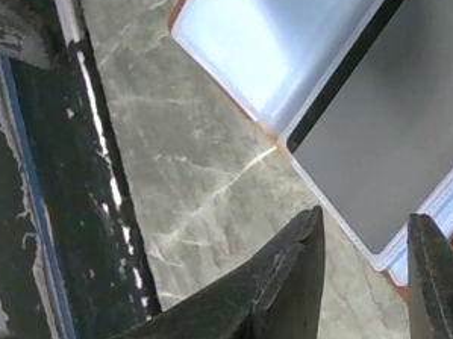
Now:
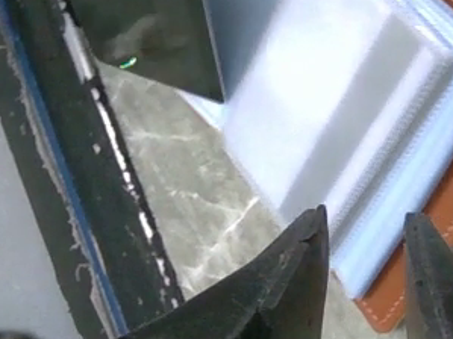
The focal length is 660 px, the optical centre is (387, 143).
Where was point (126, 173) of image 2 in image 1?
[102, 137]
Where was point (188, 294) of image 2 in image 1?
[156, 265]
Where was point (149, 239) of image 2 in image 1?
[117, 206]
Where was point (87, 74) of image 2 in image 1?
[74, 37]
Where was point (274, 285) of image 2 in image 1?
on the gripper
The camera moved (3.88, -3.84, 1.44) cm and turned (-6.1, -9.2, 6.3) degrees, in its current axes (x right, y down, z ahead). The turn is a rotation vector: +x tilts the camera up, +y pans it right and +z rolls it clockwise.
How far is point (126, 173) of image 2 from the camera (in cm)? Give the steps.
In image 1: (102, 137)
Lens distortion: small
With the camera's turn undone = (102, 137) rotated by (6.1, 9.2, -6.3) degrees = (217, 93)
Shift in x = 217 - 126 = 91 px
Pixels from centre = 217 - 387 = -170 px
Depth = (focal length * move right - pixels from centre * move ahead) / shift = (660 * 3.88 - (-170) * 1.44) / 91 = (2560.8 - (-244.8)) / 91 = 2805.6 / 91 = 30.8 cm
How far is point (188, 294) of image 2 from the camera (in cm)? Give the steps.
In image 1: (156, 265)
Lens distortion: small
With the camera's turn undone = (156, 265) rotated by (6.1, 9.2, -6.3) degrees = (282, 208)
Shift in x = 282 - 188 = 94 px
Pixels from centre = 282 - 387 = -105 px
Depth = (focal length * move right - pixels from centre * move ahead) / shift = (660 * 3.88 - (-105) * 1.44) / 94 = (2560.8 - (-151.2)) / 94 = 2712 / 94 = 28.9 cm
